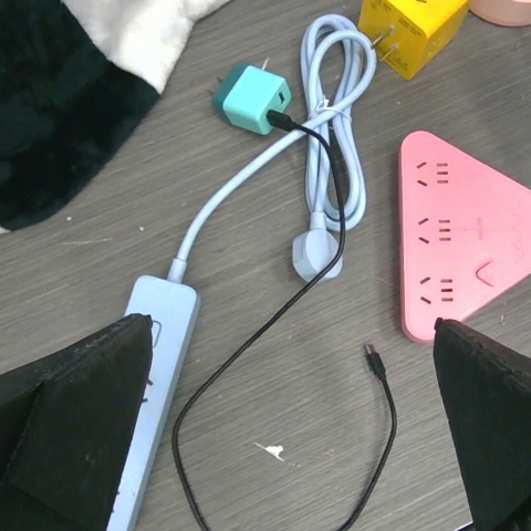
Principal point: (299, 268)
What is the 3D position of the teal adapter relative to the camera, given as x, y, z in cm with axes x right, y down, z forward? (-3.4, -12.7, 34.6)
